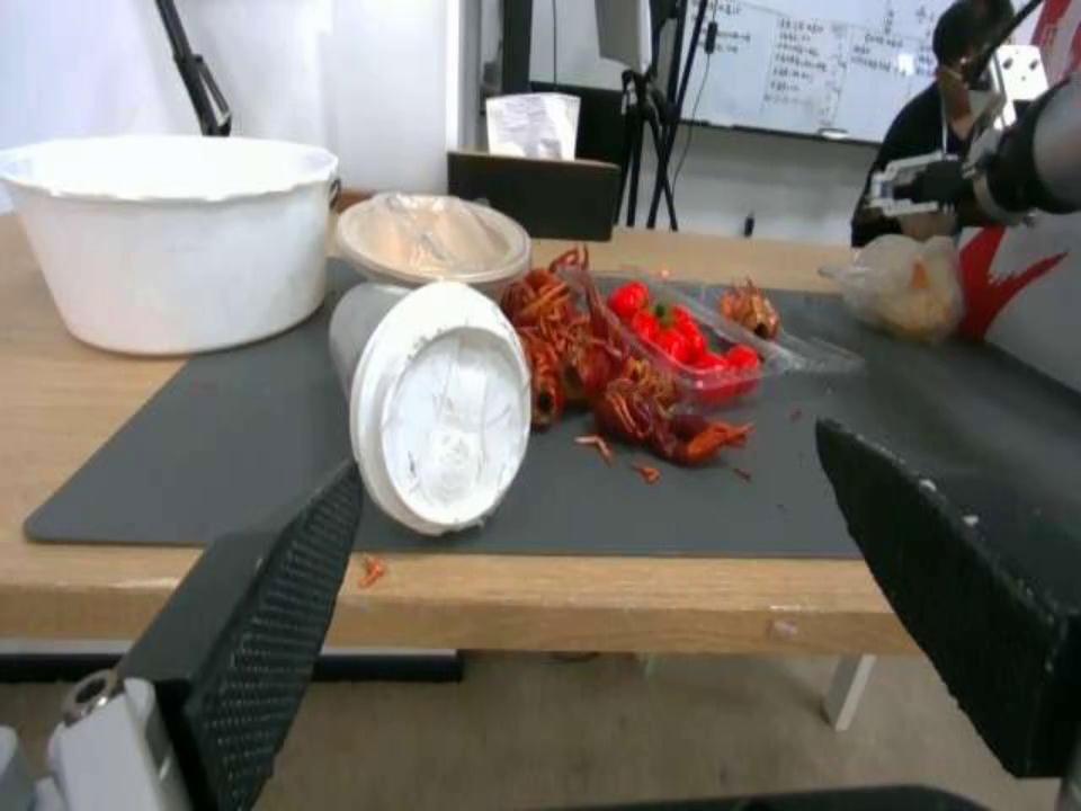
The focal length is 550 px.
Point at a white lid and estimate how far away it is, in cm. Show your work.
Pixel: (440, 381)
Edges: (350, 408), (528, 408)
Size in the image = 528 − 350 = 178 px
True size ≈ 8.7 cm
Distance from the camera = focal length × true size ÷ size in the image = 550 × 8.7 ÷ 178 = 26.9 cm
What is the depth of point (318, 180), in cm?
41.6
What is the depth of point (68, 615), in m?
0.249
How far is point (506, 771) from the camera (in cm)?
103.9
